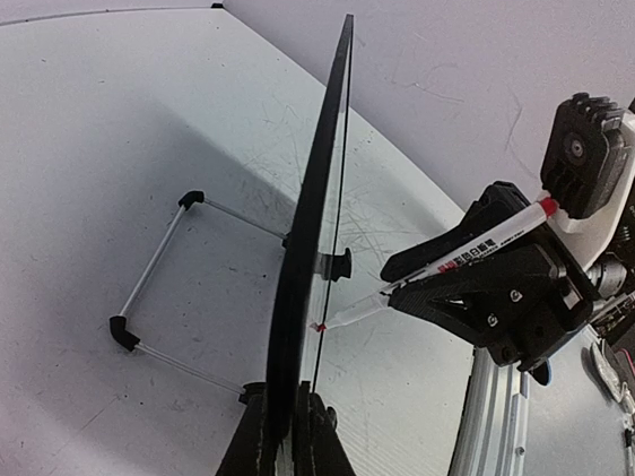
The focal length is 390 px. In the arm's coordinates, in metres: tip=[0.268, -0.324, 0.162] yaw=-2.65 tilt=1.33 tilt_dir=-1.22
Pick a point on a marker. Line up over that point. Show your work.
Marker: pixel (532, 215)
Going straight down, the gripper lands at: (158, 471)
Gap right in the image ≈ 0.100 m
Gap up in the image ≈ 0.078 m
Image right, in the arm's axes = (cos(yaw), sin(yaw)) = (cos(-2.65), sin(-2.65)) = (-0.882, -0.472)
Image up, in the arm's axes = (-sin(yaw), cos(yaw)) = (0.472, -0.882)
Move = gap right × image right + gap up × image up = 0.100 × (-0.882, -0.472) + 0.078 × (0.472, -0.882) = (-0.051, -0.116) m
Goal = tip + move = (0.268, -0.324) + (-0.051, -0.116) = (0.217, -0.440) m
Length of the move = √((-0.051)² + (-0.116)²) = 0.127 m
Lined up before moving (within 0.02 m)? 0.127 ≥ 0.02, so no
